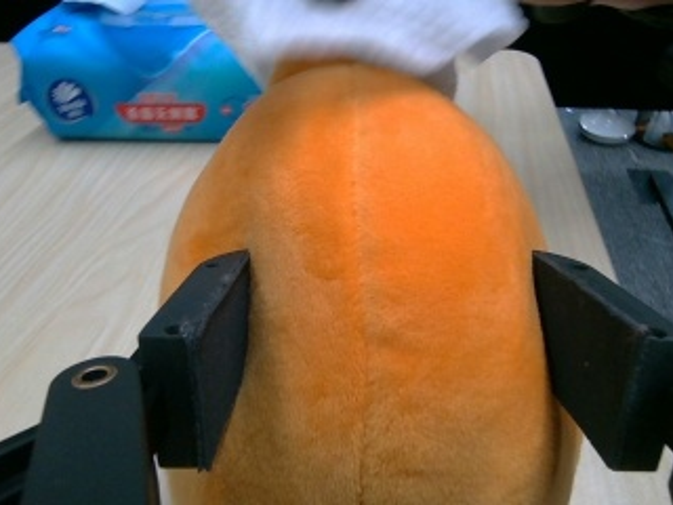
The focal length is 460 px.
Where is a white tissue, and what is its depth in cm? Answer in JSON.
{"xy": [406, 36], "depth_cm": 10.8}
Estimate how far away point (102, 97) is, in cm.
29.6
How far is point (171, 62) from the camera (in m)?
0.280
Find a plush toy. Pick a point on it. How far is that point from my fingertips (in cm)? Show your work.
Where the fingertips would meet: at (389, 260), depth ≈ 11.2 cm
Plush toy: at (396, 407), depth ≈ 7.4 cm
Ahead = object depth - fingertip depth = 7.4 - 11.2 = -3.8 cm
Right of the fingertips ≈ -0.2 cm
Down from the fingertips ≈ 2.3 cm
Distance = √(ahead² + right² + down²) = √((-3.8)² + (-0.2)² + 2.3²) = 4.4 cm
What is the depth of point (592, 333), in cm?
7.5
